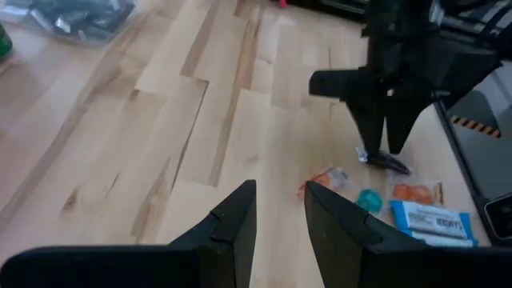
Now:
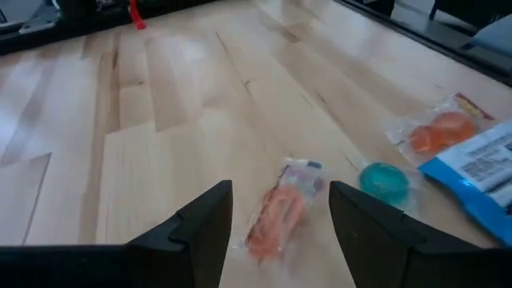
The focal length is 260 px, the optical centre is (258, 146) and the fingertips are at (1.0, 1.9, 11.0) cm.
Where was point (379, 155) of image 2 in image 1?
[377, 186]
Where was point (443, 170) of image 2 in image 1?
[400, 209]
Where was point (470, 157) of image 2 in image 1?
[416, 211]
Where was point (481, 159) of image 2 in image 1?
[419, 215]
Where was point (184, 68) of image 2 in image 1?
[298, 67]
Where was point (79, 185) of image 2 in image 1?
[222, 111]
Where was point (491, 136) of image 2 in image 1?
[434, 210]
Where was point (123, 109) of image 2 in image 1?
[254, 75]
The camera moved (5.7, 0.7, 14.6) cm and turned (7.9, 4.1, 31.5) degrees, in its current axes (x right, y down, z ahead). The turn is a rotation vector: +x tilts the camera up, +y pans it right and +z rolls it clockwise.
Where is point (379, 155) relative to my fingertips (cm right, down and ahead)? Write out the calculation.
Match in image 1: (377, 186)
Lens distortion: small, but the point shifts too little to triangulate reliably
Depth by eye ≈ 17.2 cm
Right of the camera = (x - centre x) · depth / focal length = (379 - 258) · 17.2 / 260 = 8.0 cm
Down from the camera = (y - centre y) · depth / focal length = (155 - 146) · 17.2 / 260 = 0.6 cm
Offset = (right, down, depth) - fingertips = (8.0, 0.6, 17.2) - (1.0, 1.9, 11.0) = (7.0, -1.3, 6.2) cm
Between the fingers? no
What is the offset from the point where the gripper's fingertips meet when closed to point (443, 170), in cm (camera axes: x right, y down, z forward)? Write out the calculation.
Match in image 1: (400, 209)
Lens distortion: too large to triangulate
Depth by eye ≈ 14.9 cm
Right of the camera = (x - centre x) · depth / focal length = (443 - 258) · 14.9 / 260 = 10.6 cm
Down from the camera = (y - centre y) · depth / focal length = (170 - 146) · 14.9 / 260 = 1.4 cm
Offset = (right, down, depth) - fingertips = (10.6, 1.4, 14.9) - (1.0, 1.9, 11.0) = (9.6, -0.5, 3.9) cm
Between the fingers? no
